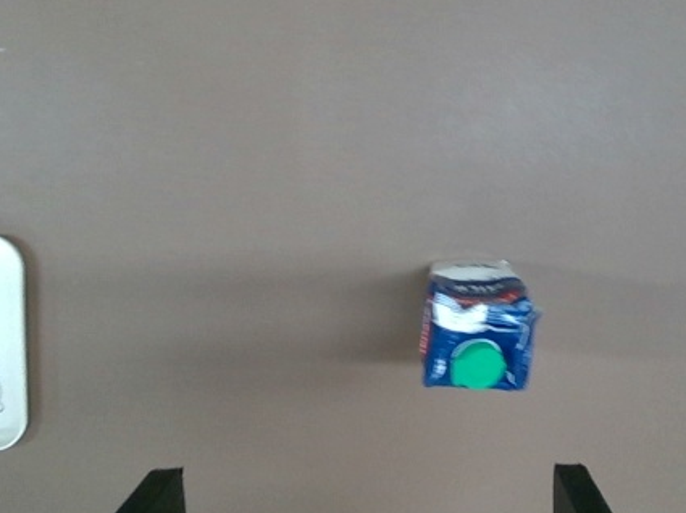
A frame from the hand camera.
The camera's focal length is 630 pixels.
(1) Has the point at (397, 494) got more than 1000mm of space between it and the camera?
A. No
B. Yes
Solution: A.
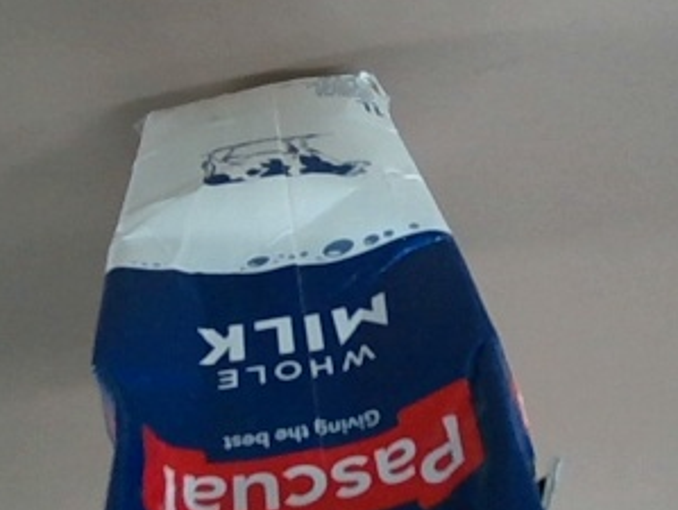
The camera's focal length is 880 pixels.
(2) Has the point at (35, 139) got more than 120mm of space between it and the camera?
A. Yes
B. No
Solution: A.
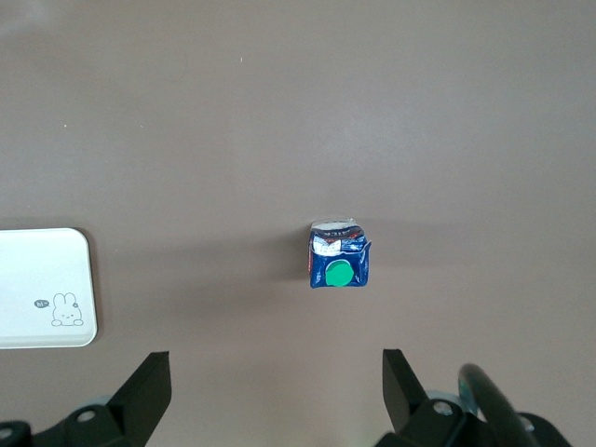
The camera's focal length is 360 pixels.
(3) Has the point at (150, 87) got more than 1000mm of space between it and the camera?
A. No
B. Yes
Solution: A.
